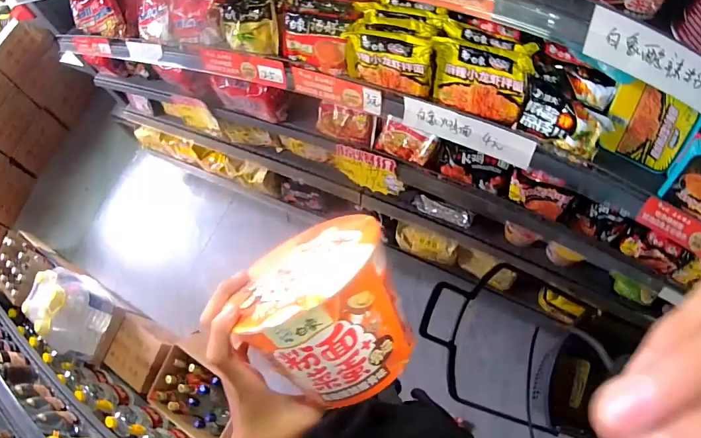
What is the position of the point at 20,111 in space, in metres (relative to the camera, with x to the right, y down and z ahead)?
(-2.062, -0.731, 1.881)

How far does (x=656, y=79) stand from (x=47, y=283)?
1666 millimetres

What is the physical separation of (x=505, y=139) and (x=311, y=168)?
30.11 inches

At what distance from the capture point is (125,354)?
130.2cm

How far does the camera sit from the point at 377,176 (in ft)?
3.38

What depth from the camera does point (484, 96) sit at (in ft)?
2.13

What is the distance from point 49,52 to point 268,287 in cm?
247.6

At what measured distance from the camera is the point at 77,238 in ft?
6.56

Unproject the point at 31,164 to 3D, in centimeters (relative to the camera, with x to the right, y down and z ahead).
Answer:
(-204.5, -40.2, 201.5)

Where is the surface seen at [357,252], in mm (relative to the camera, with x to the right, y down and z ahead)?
(5, 23, 287)

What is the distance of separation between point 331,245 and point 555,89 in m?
0.48

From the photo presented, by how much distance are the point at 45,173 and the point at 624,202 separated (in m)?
2.86

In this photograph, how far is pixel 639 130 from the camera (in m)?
0.57

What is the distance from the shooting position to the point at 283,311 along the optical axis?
0.866 ft

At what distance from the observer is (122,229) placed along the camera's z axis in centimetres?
192.4

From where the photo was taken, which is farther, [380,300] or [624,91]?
[624,91]

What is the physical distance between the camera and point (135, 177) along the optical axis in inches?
78.68

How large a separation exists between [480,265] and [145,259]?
150.5cm

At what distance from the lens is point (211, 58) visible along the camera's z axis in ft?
2.90
